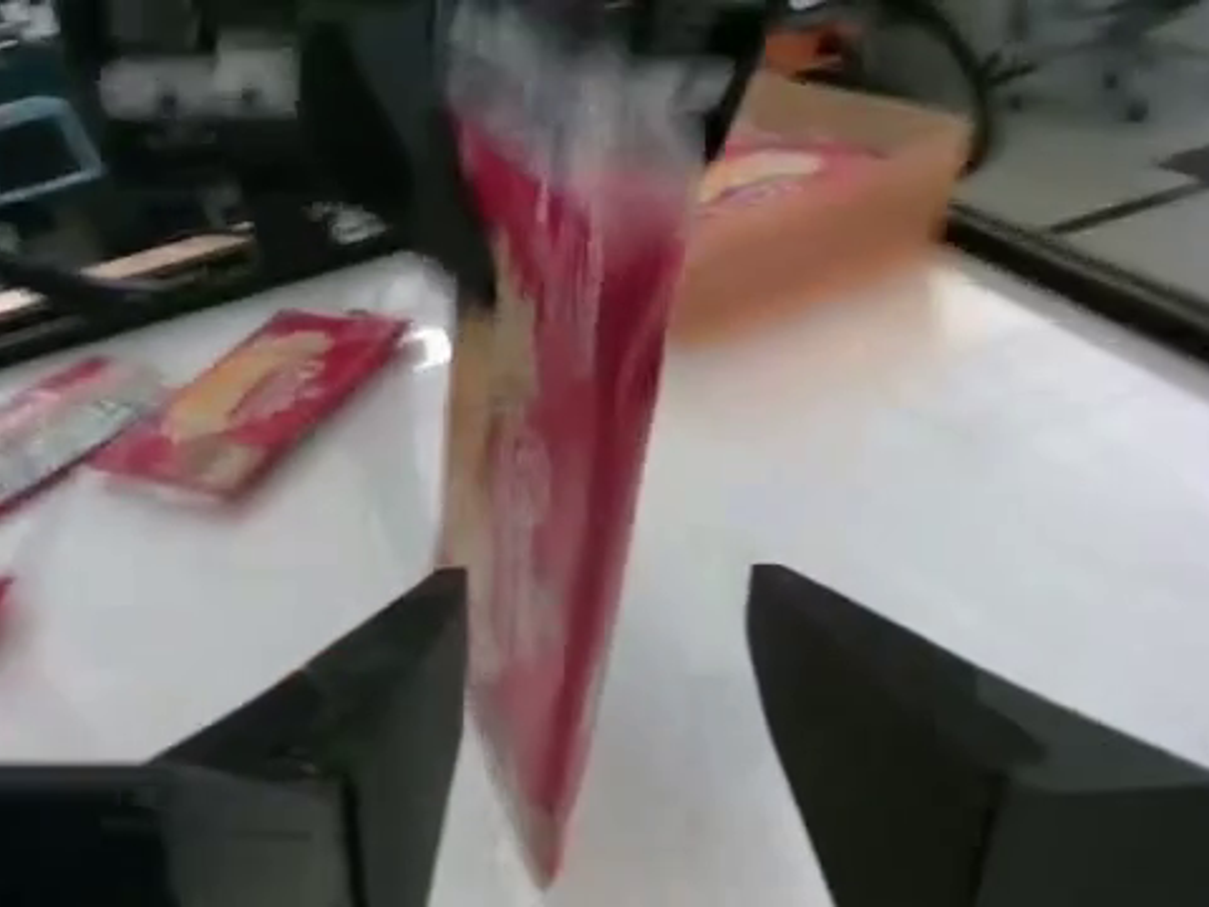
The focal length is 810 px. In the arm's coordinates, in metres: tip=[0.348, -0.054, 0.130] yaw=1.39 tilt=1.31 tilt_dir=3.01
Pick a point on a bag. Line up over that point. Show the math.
Bag: pixel (550, 479)
Going straight down, the gripper lands: below the image
Gap right in the image ≈ -0.009 m
Gap up in the image ≈ 0.045 m
Image right, in the arm's axes = (cos(yaw), sin(yaw)) = (cos(1.39), sin(1.39)) = (0.180, 0.984)
Image up, in the arm's axes = (-sin(yaw), cos(yaw)) = (-0.984, 0.180)
Move = gap right × image right + gap up × image up = -0.009 × (0.180, 0.984) + 0.045 × (-0.984, 0.180) = (-0.046, -0.001) m
Goal = tip + move = (0.348, -0.054) + (-0.046, -0.001) = (0.302, -0.055) m
Length of the move = √((-0.046)² + (-0.001)²) = 0.046 m
Lined up before moving (within 0.02 m)? 0.046 ≥ 0.02, so no
